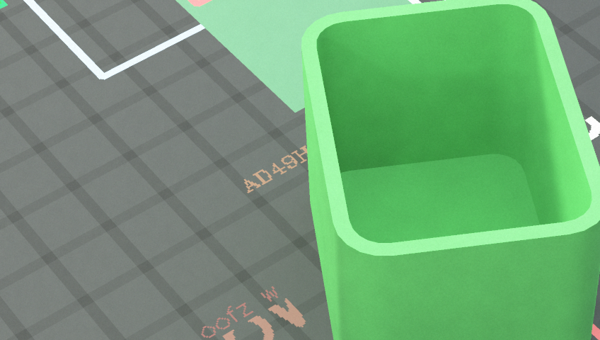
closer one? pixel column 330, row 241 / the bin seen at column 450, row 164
Pixel column 330, row 241 is closer.
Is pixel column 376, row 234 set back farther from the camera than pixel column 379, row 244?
yes
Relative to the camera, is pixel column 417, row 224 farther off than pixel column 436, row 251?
yes
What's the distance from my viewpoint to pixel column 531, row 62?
About 24 inches from the camera.
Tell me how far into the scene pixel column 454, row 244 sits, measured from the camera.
It's about 21 inches away.
